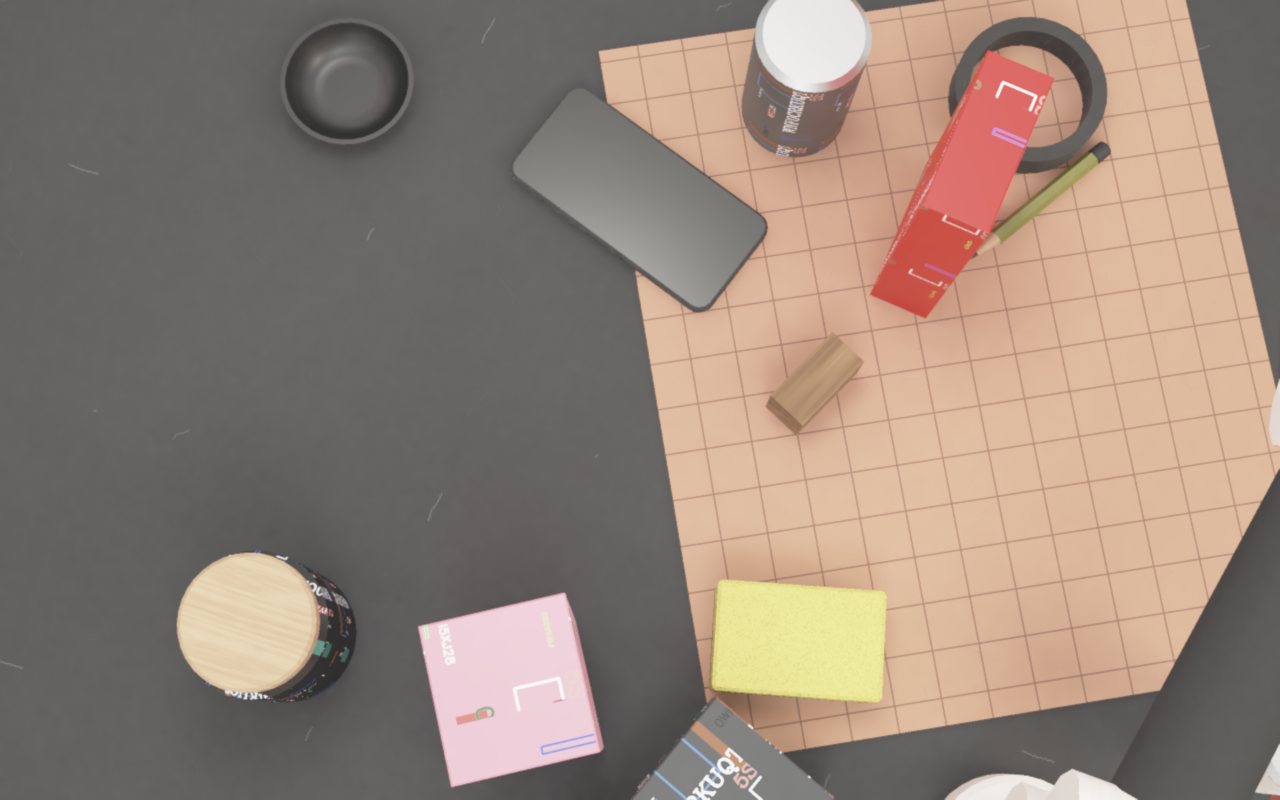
Input: Of the box at x=962, y=184 and the pencil at x=1045, y=197, which sits deeper in the scene?
(A) the box
(B) the pencil
Output: (B) the pencil
Input: So how far away from us is the can at x=804, y=73 in this picture?
(A) 175.4cm
(B) 97.9cm
(C) 54.7cm
Output: (B) 97.9cm
Input: At what distance from the camera does the bowl at x=346, y=81 appear?
(A) 69.2cm
(B) 110.1cm
(C) 43.5cm
Output: (B) 110.1cm
Input: What depth does the camera see the point at x=82, y=226 at?
(A) 53.6cm
(B) 76.3cm
(C) 154.5cm
(D) 108.6cm
Output: (D) 108.6cm
Input: Find the real distance, not the image one, between the box at x=962, y=184 and the can at x=804, y=73.
(A) 6.8cm
(B) 13.2cm
Output: (B) 13.2cm
Input: Tell me the distance between the camera and the point at x=888, y=271.
(A) 50.8cm
(B) 102.2cm
Output: (B) 102.2cm
Input: What's the as-the-crow-flies distance from the point at x=82, y=226 to the bowl at x=346, y=81?
(A) 18.7cm
(B) 10.2cm
(C) 5.6cm
Output: (A) 18.7cm
